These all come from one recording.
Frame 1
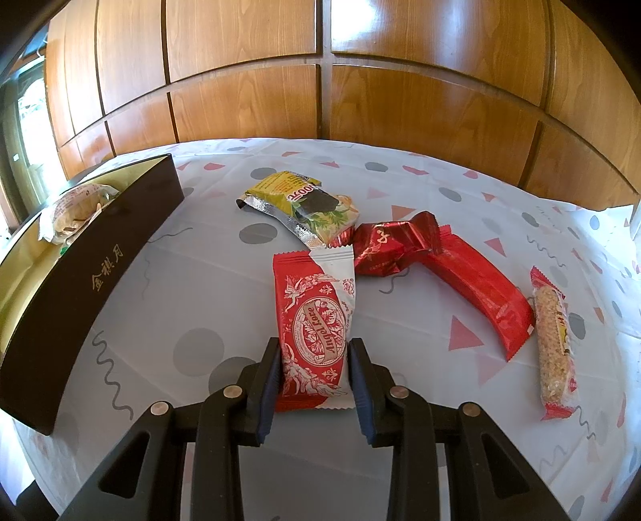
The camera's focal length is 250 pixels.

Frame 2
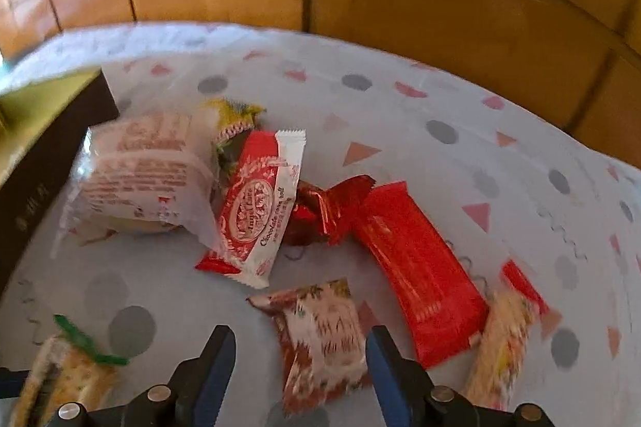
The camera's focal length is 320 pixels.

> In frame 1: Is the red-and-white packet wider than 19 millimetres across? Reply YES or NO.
YES
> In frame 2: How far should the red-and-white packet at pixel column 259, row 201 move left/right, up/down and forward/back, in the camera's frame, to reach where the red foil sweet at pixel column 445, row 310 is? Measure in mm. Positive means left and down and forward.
-102, +60, -8
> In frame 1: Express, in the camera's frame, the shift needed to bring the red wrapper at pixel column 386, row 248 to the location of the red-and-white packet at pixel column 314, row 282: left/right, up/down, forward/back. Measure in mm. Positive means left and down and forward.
+44, +21, -20
